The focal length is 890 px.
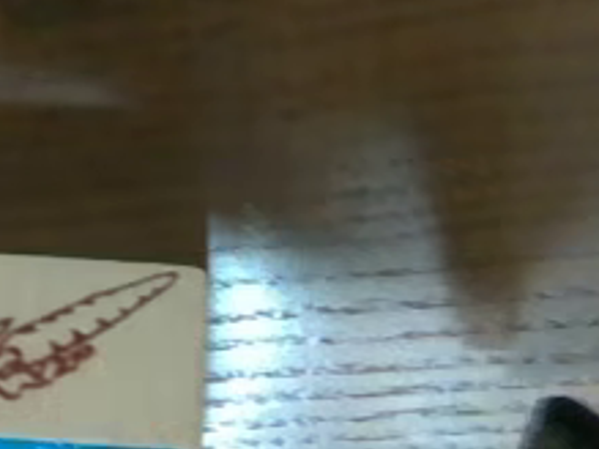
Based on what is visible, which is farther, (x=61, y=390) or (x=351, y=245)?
(x=351, y=245)

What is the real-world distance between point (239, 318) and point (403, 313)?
0.75 inches

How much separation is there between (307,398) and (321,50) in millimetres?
45

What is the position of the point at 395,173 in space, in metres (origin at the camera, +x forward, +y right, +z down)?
(0.100, 0.010, -0.006)

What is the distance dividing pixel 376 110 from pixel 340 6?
1.2 cm

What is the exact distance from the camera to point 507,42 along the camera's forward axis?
9.3cm

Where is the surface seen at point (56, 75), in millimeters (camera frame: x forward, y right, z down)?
(91, -26, -16)

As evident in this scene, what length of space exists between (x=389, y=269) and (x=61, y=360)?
0.040 meters

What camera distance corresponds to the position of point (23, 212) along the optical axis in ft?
0.325

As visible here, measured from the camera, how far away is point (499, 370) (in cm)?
11.3

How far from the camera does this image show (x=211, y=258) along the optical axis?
10.4 centimetres

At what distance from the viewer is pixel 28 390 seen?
8.0cm

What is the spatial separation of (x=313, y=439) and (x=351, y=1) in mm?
56

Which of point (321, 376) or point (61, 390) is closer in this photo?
point (61, 390)

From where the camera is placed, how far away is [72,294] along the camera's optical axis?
0.095 m

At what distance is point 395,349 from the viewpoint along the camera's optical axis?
0.364 feet

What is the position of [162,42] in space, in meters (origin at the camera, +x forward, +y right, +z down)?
(0.091, -0.014, -0.019)

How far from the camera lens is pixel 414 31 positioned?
0.092 metres

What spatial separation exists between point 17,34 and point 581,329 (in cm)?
7.3

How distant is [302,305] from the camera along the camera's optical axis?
0.107 m
